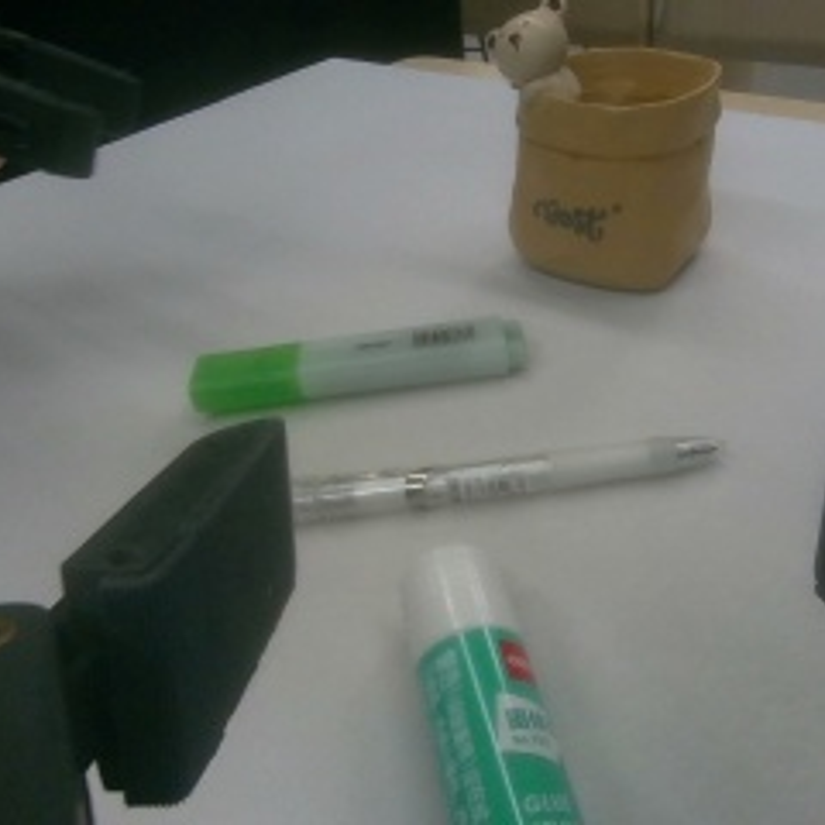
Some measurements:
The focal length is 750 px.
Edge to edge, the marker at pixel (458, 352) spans 0.020 metres.
